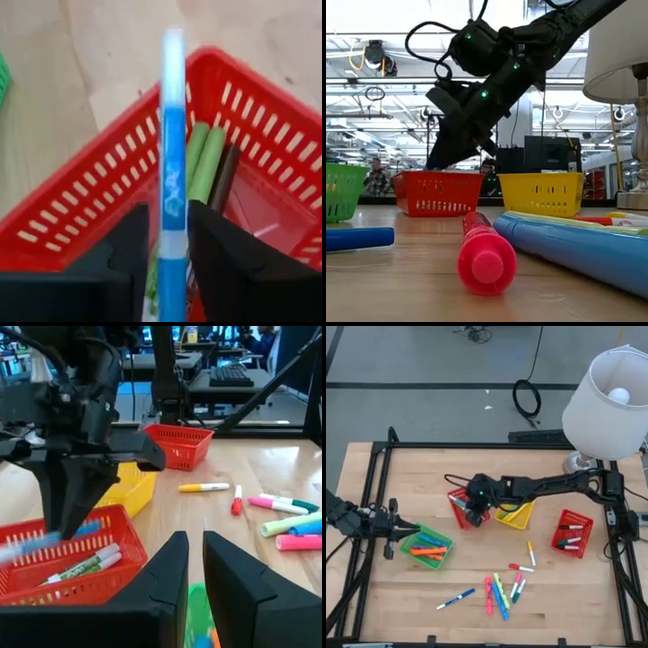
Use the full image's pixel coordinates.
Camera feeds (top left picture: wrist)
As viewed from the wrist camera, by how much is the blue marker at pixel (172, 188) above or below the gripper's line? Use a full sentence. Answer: For the arm to point straight at the blue marker at pixel (172, 188), its up/down shift in the gripper's own frame is 1.4 cm up.
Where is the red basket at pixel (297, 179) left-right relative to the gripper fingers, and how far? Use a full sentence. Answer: The side-to-side move that centers the gripper on the red basket at pixel (297, 179) is 6.9 cm right.
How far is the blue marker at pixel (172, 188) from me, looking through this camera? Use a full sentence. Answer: From the viewpoint of this photo, the blue marker at pixel (172, 188) is 9.6 cm away.
